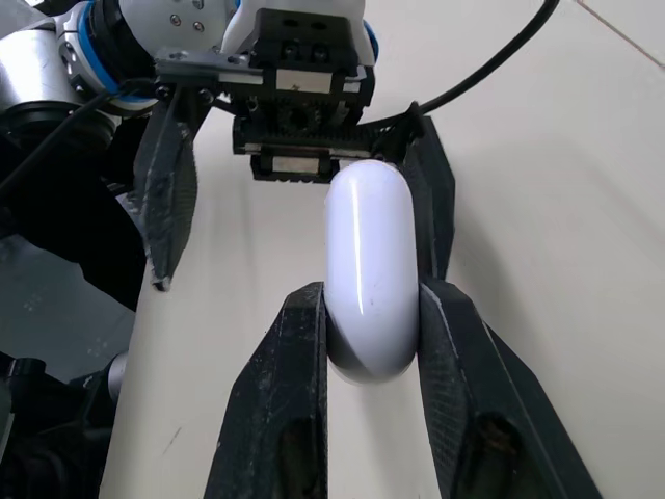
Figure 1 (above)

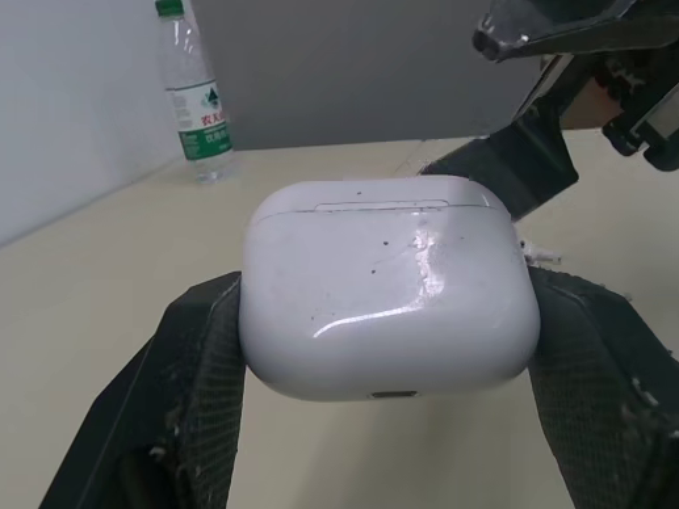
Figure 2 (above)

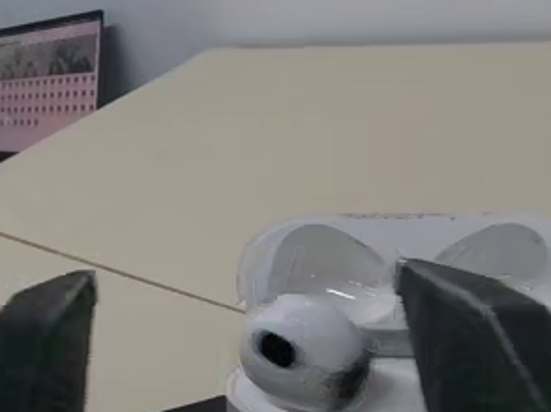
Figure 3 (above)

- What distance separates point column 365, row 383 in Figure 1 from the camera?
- Somewhere near 8.5 cm.
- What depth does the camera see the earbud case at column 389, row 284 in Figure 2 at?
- Around 8.6 cm.
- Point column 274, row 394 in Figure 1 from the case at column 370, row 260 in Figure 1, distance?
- Approximately 3.4 cm.
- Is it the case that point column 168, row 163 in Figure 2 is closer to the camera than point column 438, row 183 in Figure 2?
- no
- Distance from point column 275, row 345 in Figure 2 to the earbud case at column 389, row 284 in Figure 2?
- Estimated: 2.1 cm.
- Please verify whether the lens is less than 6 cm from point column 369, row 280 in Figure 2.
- no
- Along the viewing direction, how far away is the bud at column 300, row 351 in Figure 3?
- Roughly 9.8 cm.
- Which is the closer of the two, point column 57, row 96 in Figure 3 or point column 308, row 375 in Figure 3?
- Pretty sure it's point column 308, row 375 in Figure 3.
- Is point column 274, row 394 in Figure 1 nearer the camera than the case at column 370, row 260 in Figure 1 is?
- yes
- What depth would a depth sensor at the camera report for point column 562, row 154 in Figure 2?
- Roughly 13.9 cm from the viewpoint.
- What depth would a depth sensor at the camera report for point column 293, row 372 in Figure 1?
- Estimated at 6.5 cm.
